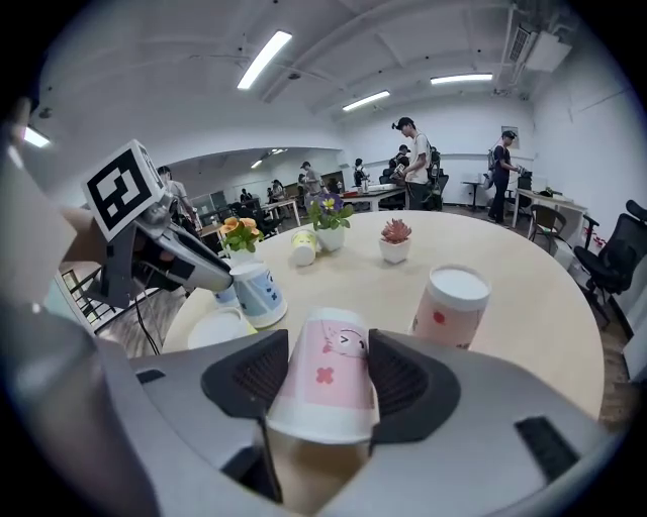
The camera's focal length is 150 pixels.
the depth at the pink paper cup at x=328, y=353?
9.8 cm.
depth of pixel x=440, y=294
9.8 cm.
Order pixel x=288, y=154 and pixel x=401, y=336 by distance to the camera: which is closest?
Pixel x=401, y=336.
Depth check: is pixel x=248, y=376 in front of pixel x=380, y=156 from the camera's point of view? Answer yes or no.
Yes.
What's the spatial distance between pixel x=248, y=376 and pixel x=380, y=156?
540.4 cm.
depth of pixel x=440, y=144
293.1 cm.
